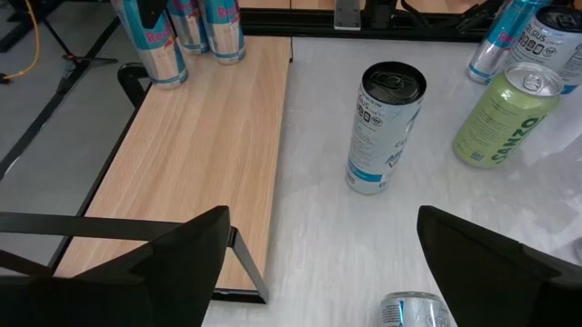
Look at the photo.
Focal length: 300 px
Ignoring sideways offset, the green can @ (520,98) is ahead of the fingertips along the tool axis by 8.1 in.
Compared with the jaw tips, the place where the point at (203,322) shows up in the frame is lower.
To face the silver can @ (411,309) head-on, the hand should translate 3.4 in to the right and 5.4 in down.
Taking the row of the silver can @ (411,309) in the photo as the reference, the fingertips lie above it.
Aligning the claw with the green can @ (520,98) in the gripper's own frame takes 8.6 in to the right and 0.8 in up.
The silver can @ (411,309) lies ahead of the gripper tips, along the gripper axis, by 3.5 in.
